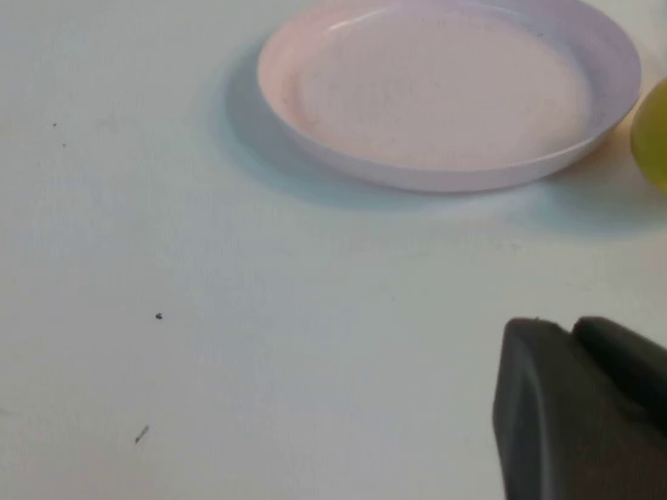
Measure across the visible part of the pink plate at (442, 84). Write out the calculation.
Real size: about 18.0 cm
Edge pixels: (260, 83), (639, 83)
Size in the image = 639 - 260 = 379 px
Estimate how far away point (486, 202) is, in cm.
32.2
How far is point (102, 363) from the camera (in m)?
0.28
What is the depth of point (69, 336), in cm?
28.5
